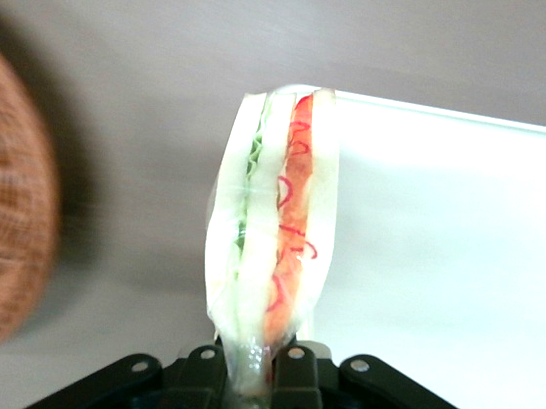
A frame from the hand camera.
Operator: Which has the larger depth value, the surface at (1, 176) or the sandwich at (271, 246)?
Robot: the surface at (1, 176)
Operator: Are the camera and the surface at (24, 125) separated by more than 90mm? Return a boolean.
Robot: true
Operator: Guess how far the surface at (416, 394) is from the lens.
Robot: 96mm
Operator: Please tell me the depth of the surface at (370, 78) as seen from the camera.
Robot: 257mm
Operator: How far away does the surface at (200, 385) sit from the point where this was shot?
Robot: 103mm
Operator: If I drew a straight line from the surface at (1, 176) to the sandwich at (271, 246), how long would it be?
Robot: 217mm
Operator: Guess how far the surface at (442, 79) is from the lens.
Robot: 253mm
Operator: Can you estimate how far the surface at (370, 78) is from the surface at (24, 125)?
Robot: 216mm
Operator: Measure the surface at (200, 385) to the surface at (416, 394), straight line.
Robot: 57mm
